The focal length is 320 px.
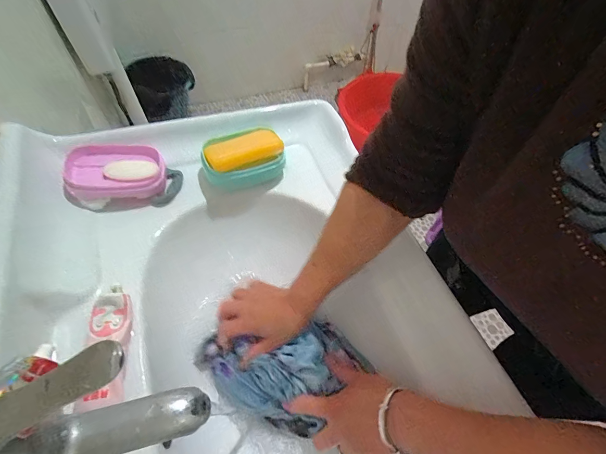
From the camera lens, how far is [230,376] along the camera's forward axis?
1.383 feet

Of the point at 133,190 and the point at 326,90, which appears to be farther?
the point at 326,90

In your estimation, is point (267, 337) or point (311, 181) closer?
point (267, 337)

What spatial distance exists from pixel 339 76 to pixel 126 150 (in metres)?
1.54

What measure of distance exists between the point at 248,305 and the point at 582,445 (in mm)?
353

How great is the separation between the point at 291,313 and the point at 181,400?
0.19 metres

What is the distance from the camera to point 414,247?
1.645ft

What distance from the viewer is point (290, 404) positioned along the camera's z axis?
39.1cm

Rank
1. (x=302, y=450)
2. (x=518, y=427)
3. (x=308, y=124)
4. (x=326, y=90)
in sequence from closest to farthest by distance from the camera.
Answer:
(x=518, y=427), (x=302, y=450), (x=308, y=124), (x=326, y=90)

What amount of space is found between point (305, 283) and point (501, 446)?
0.25 m

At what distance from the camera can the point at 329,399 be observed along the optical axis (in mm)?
375

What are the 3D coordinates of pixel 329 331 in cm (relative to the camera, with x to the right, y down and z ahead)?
(3.7, 14.5, 44.1)

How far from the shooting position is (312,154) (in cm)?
53.5

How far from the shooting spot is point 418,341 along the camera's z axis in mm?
455

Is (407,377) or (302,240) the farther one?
(302,240)

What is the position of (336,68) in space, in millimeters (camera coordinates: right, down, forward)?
(181, -866, 1728)

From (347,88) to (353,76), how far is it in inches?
7.82

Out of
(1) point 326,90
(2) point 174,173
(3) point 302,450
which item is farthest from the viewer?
(1) point 326,90

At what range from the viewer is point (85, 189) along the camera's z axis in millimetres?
408

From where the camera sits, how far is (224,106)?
1640 mm

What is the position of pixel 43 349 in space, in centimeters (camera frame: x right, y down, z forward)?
(-22.5, 10.6, 27.5)

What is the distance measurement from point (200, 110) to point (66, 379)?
1.63 meters

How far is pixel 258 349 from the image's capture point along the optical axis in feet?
1.37
